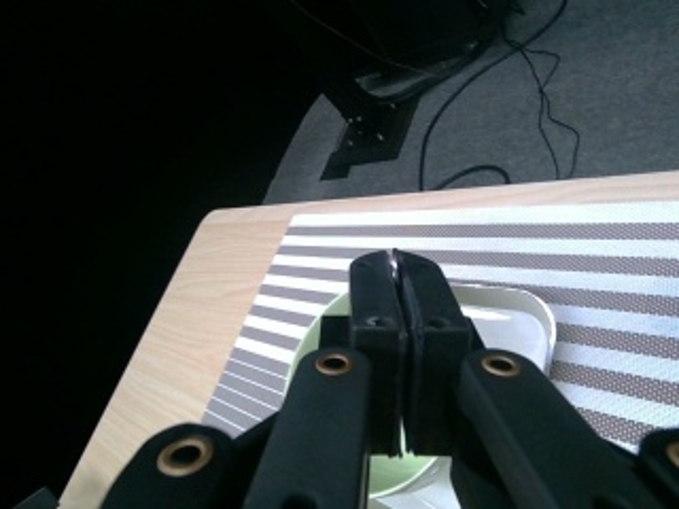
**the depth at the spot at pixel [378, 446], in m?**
0.082 metres

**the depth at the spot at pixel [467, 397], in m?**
0.069 metres

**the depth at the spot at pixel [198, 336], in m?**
0.497 metres

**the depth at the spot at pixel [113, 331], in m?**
1.125 metres

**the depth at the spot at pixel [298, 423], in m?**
0.059 metres

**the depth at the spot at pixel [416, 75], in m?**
1.613 metres

